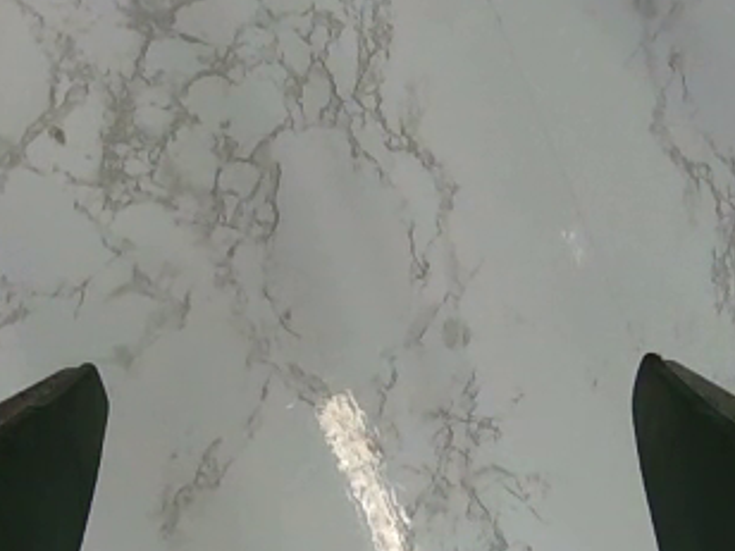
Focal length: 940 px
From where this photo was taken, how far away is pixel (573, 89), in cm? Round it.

43 centimetres

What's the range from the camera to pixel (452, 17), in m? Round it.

0.42 metres

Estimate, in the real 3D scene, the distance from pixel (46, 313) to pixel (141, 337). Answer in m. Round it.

0.04 metres

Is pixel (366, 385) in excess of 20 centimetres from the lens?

yes

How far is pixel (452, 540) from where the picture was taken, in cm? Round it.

37 centimetres

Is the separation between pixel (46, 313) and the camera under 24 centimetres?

no

